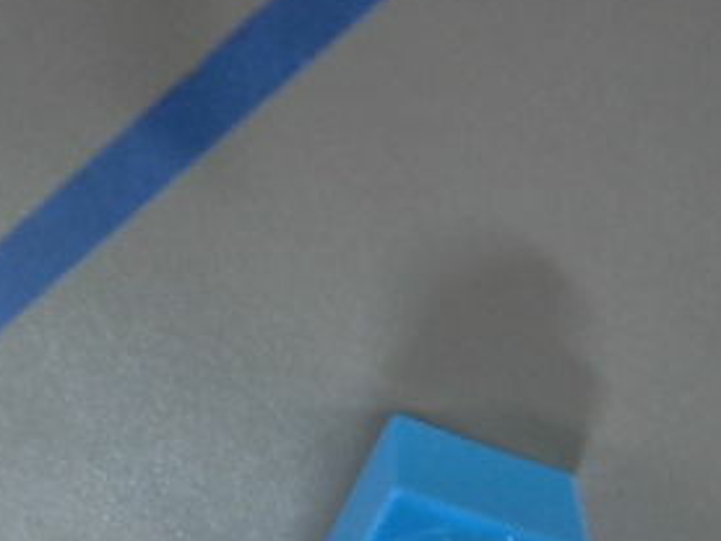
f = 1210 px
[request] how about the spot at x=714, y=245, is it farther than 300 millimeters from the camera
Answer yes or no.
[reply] no
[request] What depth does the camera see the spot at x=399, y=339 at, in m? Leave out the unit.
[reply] 0.184
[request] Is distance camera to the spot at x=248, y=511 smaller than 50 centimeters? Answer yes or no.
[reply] yes
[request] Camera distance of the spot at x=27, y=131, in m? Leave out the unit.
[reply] 0.167
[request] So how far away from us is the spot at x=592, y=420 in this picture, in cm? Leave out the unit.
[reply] 19.2
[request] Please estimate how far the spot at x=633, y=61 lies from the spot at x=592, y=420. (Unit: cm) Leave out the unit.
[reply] 6.0
